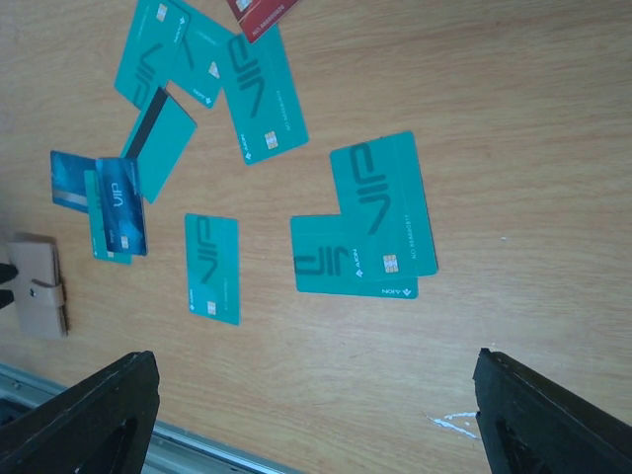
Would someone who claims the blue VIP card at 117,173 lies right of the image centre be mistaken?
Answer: yes
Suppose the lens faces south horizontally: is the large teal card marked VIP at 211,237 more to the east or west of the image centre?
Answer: east
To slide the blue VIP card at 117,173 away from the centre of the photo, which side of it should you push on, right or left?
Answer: right
